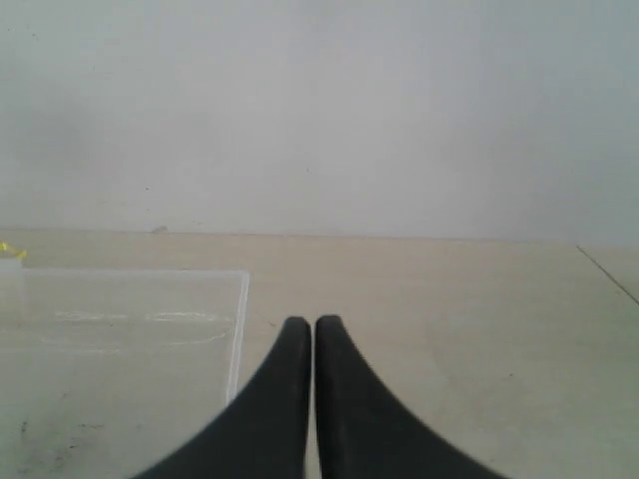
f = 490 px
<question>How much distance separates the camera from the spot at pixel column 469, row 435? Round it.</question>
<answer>roughly 37 cm</answer>
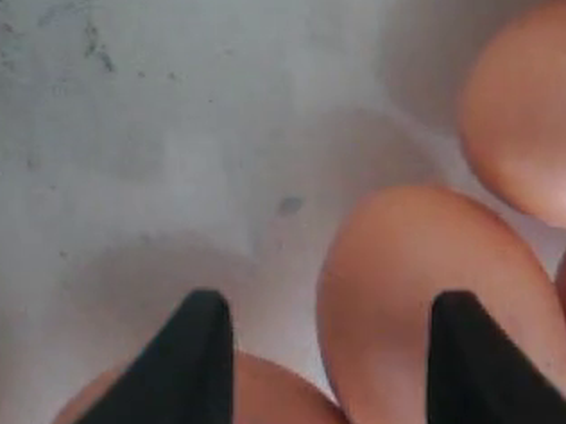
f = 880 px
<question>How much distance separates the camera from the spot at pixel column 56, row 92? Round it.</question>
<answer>roughly 15 cm</answer>
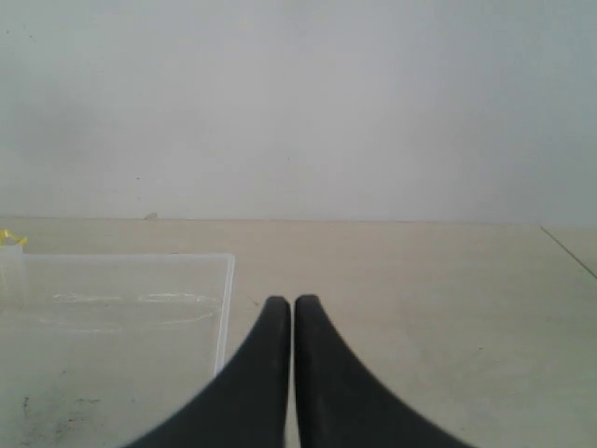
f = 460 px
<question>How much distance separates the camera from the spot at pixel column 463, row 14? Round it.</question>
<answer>roughly 55 cm</answer>
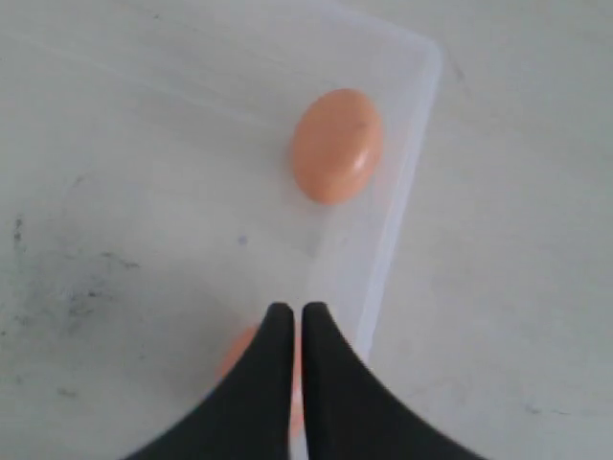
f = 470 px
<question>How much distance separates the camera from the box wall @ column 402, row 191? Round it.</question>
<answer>roughly 26 cm</answer>
